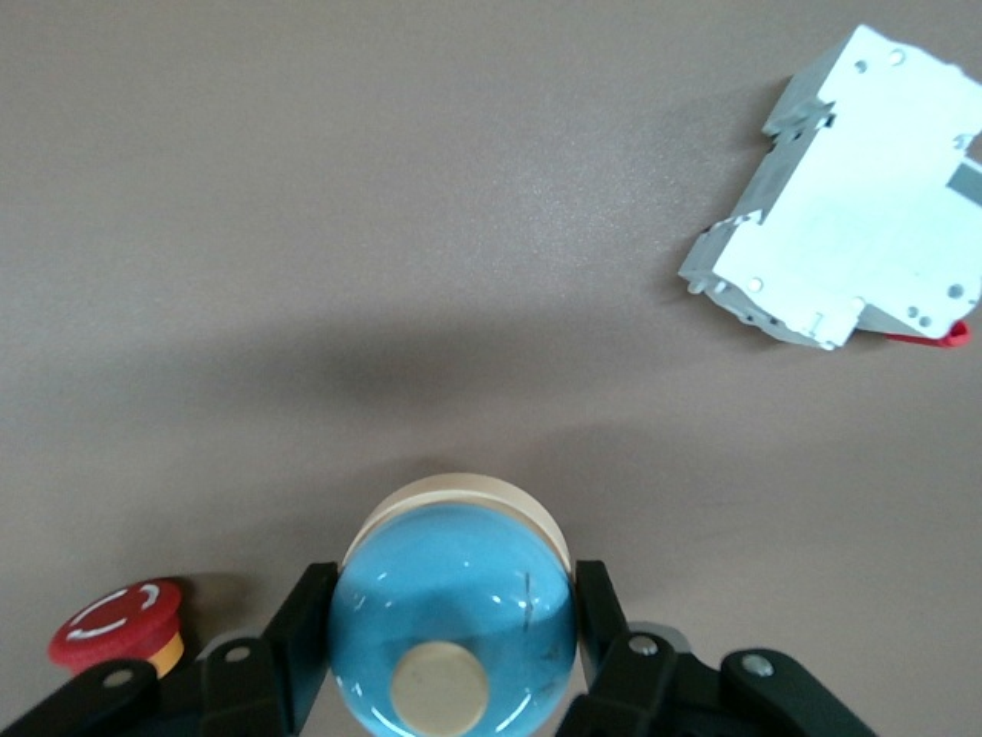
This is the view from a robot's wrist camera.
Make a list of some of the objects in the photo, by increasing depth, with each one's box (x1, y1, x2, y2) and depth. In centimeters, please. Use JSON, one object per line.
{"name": "white circuit breaker", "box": [680, 26, 982, 350], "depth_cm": 15.8}
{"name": "red emergency stop button", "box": [48, 579, 184, 677], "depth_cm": 18.9}

